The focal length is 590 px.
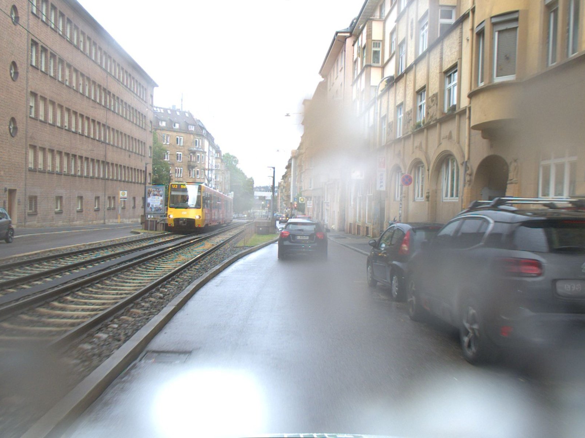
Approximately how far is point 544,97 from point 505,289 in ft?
35.1

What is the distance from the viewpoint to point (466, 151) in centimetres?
2056

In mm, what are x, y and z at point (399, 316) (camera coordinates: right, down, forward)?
(1698, 1473, 9400)

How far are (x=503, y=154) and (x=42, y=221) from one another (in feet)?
111

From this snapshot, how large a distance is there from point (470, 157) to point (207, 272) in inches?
407

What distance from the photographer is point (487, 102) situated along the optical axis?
16903mm

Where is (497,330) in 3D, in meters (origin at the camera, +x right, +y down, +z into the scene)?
(2.06, 1.07, 5.96)

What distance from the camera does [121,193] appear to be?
62431mm

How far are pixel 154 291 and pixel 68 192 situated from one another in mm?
38745

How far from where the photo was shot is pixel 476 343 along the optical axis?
19.2 feet

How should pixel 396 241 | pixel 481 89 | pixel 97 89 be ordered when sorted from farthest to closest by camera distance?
1. pixel 97 89
2. pixel 481 89
3. pixel 396 241

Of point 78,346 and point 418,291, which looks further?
point 418,291

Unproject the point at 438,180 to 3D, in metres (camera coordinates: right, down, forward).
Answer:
(6.13, -1.55, 24.84)

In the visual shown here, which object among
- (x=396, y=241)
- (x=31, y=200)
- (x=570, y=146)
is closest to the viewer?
(x=396, y=241)

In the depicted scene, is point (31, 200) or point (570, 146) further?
point (31, 200)

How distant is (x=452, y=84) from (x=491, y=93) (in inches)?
264

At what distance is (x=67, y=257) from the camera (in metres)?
19.6

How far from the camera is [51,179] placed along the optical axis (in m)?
43.3

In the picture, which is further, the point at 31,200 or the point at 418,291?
the point at 31,200

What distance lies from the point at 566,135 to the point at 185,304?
9910mm

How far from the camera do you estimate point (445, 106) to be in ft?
78.4

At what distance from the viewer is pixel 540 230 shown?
5992 mm

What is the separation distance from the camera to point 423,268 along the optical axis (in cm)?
882
